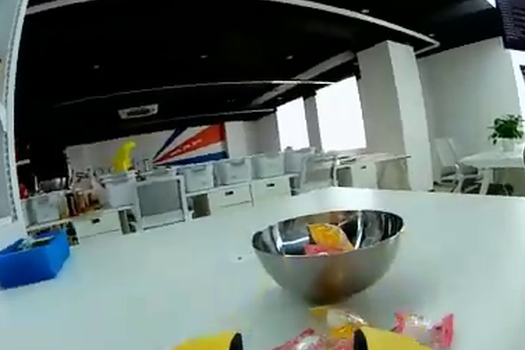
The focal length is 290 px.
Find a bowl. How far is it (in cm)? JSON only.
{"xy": [330, 278], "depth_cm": 29.7}
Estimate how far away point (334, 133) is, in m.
5.678
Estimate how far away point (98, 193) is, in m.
2.071
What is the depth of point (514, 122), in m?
2.203
